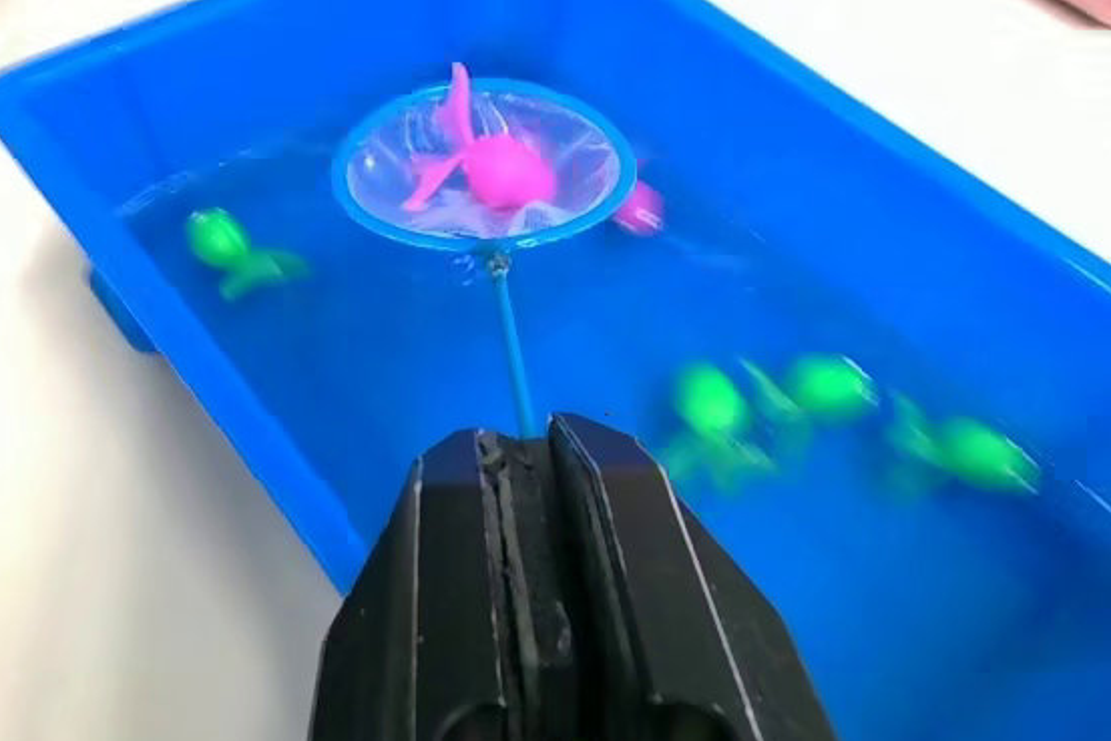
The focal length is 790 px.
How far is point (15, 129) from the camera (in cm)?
20.9
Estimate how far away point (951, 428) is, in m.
0.23
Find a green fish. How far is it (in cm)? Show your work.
Position in the image: (965, 448)
Endpoints: (952, 476), (975, 420)
Span in pixels = sqrt((975 - 952)**2 + (476 - 420)**2) = 61 px
Physical span ~ 1.8 cm
Depth = focal length * physical span / span in pixels = 790 * 1.8 / 61 = 23.3 cm
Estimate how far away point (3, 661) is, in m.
0.21
